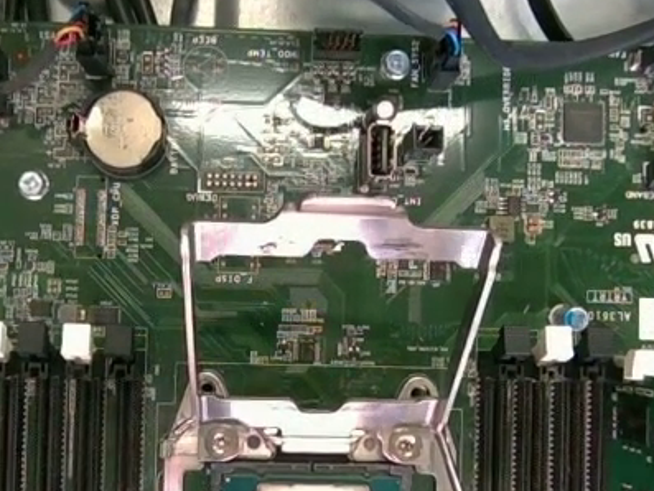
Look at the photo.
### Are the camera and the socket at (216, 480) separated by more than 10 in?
No

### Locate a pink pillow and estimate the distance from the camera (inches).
I can't spot any pink pillow.

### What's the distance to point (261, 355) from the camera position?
6.7 in

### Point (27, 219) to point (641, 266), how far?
6.5 in

